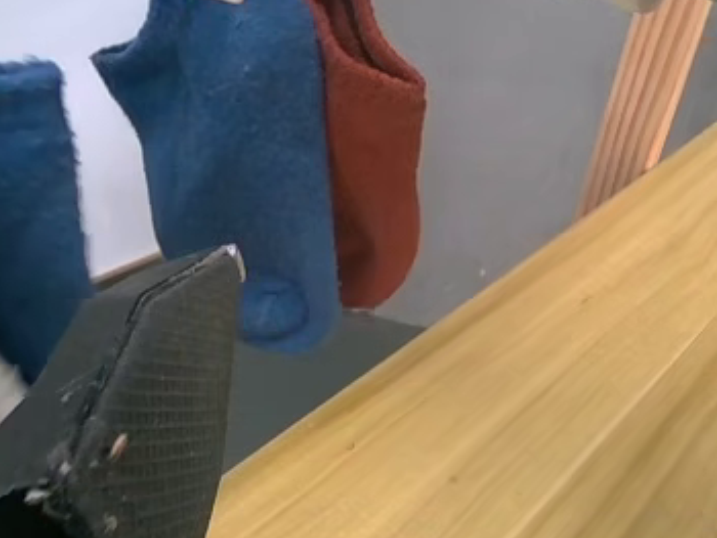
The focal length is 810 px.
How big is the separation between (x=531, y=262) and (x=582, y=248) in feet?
0.126

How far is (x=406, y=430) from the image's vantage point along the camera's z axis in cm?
35.8

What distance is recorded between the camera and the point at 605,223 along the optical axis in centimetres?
49.1

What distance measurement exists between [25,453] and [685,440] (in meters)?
0.356

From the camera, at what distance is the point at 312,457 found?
0.343 m

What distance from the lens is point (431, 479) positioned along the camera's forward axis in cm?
34.0

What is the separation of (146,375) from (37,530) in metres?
0.017

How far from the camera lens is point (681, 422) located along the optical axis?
14.81 inches

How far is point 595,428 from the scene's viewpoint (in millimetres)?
370

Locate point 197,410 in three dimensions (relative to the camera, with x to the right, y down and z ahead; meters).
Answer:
(-0.017, 0.015, 0.092)

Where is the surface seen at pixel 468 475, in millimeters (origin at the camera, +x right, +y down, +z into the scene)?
(46, 86, 344)

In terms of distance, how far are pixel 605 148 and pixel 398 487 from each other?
1.065ft

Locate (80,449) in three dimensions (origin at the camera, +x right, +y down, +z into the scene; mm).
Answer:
(-22, 14, 68)

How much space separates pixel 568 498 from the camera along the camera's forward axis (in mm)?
341

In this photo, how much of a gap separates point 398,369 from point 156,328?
0.305 m

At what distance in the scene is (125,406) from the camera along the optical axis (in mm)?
74

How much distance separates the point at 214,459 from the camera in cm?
9.6

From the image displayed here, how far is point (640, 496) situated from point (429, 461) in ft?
0.301
